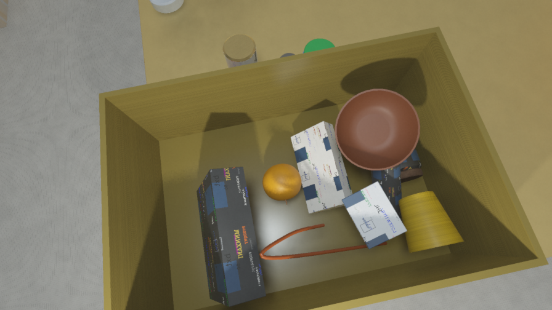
Q: How far is the spot at pixel 310,288 from where the picture was taken, in inches?
A: about 21.3 inches
Q: Is the box at 373,215 nearer the camera than the spot at pixel 300,176, or is it the reverse?
A: the box at 373,215
Q: Give the depth of the cup at 427,222 relative to the camera. In inches, please.
A: about 19.1 inches
Q: how far away is the spot at pixel 329,237 from the cup at 427,222
In inches, please.
A: about 7.9 inches
Q: what is distance between the spot at pixel 95,24 and the box at 373,215
In inches, please.
A: about 75.1 inches
